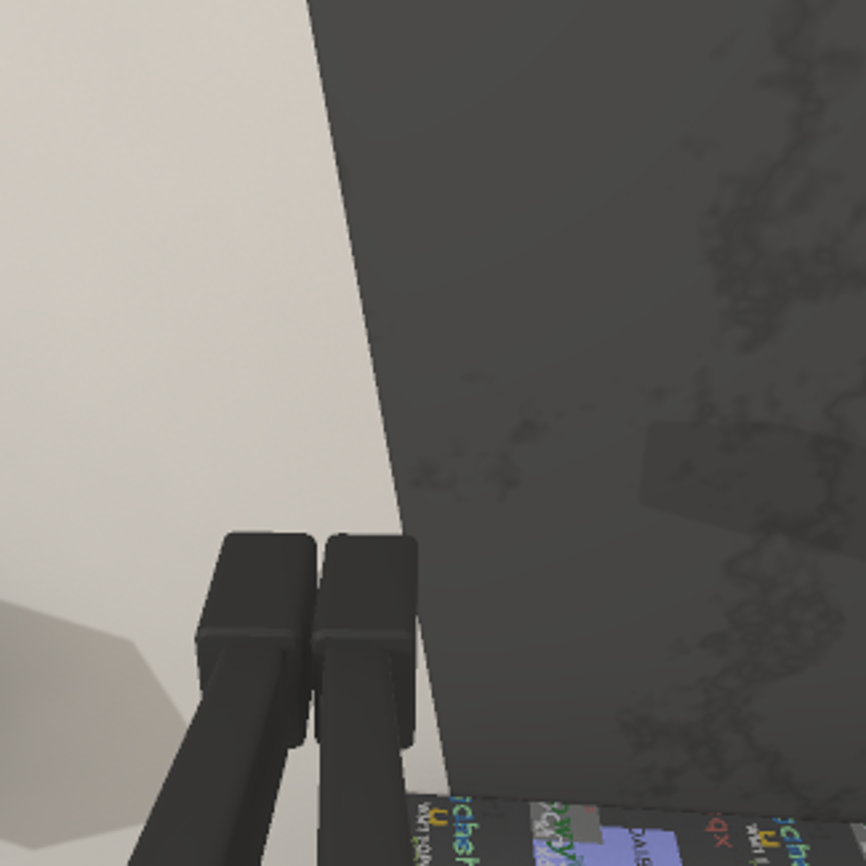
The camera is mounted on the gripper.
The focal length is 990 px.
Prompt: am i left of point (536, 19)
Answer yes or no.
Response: Yes

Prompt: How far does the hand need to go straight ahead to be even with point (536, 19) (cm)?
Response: Approx. 4.7cm

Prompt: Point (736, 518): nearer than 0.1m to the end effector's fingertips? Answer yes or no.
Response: Yes

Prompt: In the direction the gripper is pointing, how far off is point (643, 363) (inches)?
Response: Approx. 1.9in

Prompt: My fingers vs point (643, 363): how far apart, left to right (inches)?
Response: Right 1.7in

